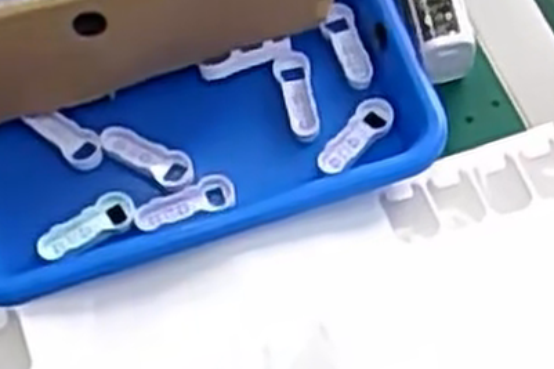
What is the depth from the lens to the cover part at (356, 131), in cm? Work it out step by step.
Edge pixels: (386, 100), (324, 175)
Physical size parallel to the image plane ≈ 5.0 cm
Size in the image = √((386 − 324)² + (175 − 100)²) = 97 px
Focal length ≈ 1080 px
Depth = focal length × physical size ÷ size in the image = 1080 × 5.0 ÷ 97 = 55.7 cm
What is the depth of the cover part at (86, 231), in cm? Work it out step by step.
Edge pixels: (36, 249), (135, 205)
Physical size parallel to the image plane ≈ 5.5 cm
Size in the image = √((135 − 36)² + (249 − 205)²) = 108 px
Depth = focal length × physical size ÷ size in the image = 1080 × 5.5 ÷ 108 = 55.0 cm
